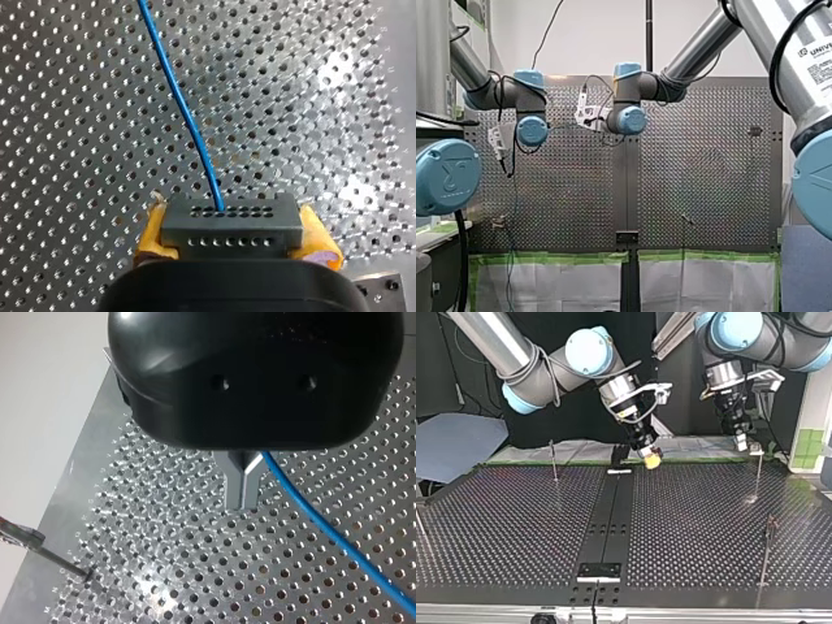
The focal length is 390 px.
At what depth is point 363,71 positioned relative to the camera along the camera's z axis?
37.7 cm

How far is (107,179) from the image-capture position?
1.246 ft

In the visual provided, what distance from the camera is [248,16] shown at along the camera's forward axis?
0.38 m

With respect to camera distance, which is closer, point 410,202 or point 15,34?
point 410,202

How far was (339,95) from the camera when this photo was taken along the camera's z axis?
0.38 m

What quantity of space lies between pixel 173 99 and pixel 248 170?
3.95 inches

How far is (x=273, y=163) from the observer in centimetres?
37.4

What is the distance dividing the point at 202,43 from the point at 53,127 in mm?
164

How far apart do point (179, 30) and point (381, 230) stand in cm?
27.3

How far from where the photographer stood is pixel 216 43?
0.38 metres

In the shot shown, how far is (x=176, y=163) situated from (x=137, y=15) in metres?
0.15

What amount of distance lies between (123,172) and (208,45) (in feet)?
0.48

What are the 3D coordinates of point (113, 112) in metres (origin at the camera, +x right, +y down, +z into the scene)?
(-0.090, -0.042, 0.383)

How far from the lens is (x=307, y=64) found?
0.38 metres

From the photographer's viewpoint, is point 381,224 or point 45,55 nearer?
point 381,224

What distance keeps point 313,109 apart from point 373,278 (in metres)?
0.17

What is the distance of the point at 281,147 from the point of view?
375 mm

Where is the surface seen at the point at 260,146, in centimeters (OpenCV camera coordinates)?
(5.1, -0.9, 37.6)

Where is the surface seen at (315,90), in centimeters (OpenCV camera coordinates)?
(10.4, -6.4, 37.7)

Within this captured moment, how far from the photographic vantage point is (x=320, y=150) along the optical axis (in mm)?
373
